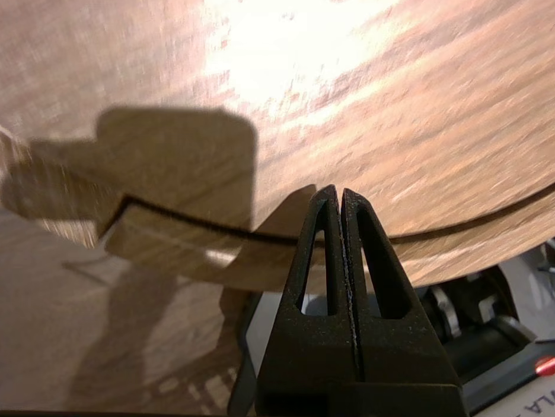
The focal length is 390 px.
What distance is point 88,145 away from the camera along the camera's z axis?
128 millimetres

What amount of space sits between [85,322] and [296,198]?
2.703 ft

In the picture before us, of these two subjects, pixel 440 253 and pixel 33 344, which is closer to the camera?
pixel 440 253

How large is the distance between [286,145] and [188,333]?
80.5 cm

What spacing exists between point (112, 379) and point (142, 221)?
0.874 metres

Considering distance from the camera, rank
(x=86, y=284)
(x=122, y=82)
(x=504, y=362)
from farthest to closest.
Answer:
(x=86, y=284), (x=504, y=362), (x=122, y=82)

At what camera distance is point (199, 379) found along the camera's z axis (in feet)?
2.932

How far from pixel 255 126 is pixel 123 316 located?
805 millimetres

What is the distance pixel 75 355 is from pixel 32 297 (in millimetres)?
151

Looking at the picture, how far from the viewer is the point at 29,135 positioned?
124 mm

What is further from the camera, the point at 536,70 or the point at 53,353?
the point at 53,353

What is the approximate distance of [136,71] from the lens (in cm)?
12.4

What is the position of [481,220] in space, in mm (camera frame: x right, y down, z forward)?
(85, 5, 154)

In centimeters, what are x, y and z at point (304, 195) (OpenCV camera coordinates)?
(1.1, -0.5, 14.4)

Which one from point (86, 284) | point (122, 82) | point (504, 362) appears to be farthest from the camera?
point (86, 284)

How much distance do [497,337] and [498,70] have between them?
392mm

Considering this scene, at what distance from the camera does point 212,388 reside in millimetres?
902

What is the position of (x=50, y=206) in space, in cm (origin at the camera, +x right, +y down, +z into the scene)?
(-6.9, -0.1, 12.5)

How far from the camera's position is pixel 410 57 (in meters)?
0.135

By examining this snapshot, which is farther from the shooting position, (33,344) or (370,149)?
(33,344)

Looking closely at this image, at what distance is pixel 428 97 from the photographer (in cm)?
14.0

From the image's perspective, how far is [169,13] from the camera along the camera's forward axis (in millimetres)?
121

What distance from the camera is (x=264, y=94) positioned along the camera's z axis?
0.132 metres
